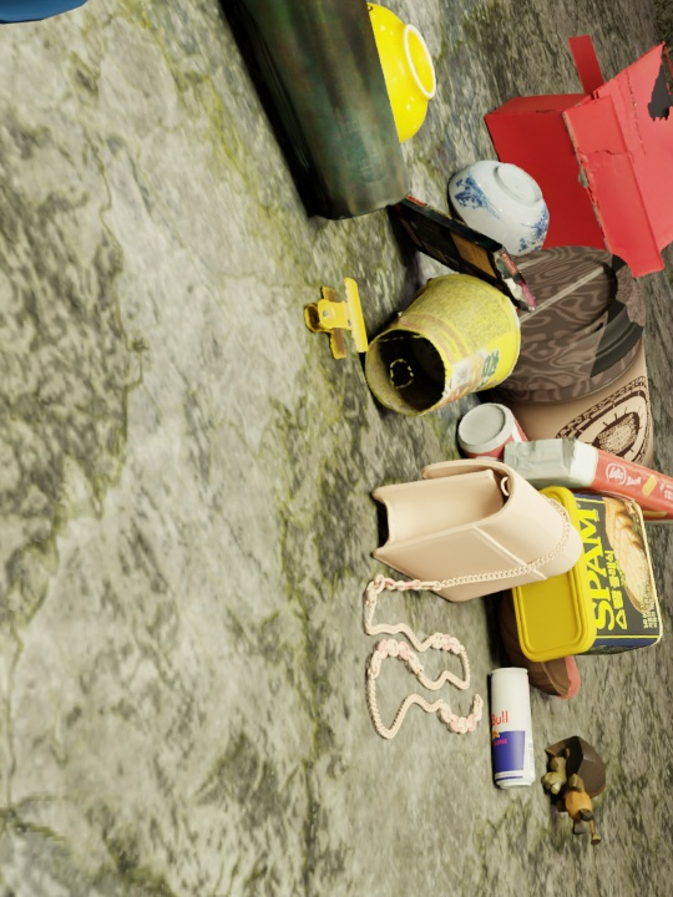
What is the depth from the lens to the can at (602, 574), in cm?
96.1
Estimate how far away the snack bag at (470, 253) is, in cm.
92.3
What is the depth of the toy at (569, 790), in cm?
103.7
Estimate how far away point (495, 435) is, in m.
1.001
